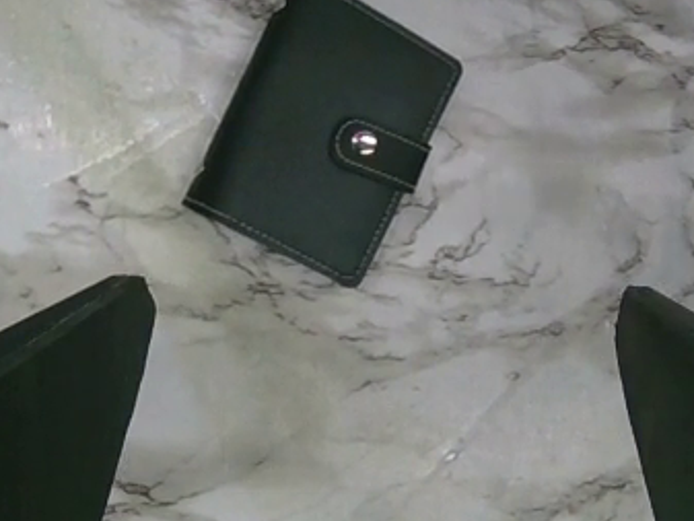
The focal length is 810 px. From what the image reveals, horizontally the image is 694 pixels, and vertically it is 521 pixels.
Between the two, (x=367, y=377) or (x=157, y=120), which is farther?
(x=367, y=377)

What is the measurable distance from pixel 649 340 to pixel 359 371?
22.4 centimetres

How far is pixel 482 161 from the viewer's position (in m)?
0.35

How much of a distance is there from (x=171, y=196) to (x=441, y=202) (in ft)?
0.37

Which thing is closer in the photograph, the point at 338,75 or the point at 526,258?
the point at 338,75

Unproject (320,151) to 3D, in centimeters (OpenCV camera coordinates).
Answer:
(-1.0, -4.3, 31.6)

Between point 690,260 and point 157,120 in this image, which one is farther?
point 690,260

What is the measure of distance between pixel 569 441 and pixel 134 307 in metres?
0.27

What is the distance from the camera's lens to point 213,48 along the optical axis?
32.6cm

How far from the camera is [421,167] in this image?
327mm

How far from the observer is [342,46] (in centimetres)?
31.7

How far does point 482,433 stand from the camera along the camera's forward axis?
357 mm

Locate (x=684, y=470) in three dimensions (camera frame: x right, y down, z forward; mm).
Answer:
(47, 29, 111)

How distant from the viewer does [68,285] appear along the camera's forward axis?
1.049ft

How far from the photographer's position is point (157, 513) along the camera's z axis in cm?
33.1

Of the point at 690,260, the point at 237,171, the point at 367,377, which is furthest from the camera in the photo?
the point at 690,260

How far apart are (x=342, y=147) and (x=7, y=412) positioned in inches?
8.81

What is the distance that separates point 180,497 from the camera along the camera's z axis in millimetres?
333

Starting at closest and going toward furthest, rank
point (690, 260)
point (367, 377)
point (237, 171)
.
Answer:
point (237, 171), point (367, 377), point (690, 260)

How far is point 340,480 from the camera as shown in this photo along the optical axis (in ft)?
1.13

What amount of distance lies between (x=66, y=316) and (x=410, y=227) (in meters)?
0.23

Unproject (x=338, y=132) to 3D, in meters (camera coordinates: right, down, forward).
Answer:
(-0.003, -0.050, 0.315)

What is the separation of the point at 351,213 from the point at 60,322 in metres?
0.20
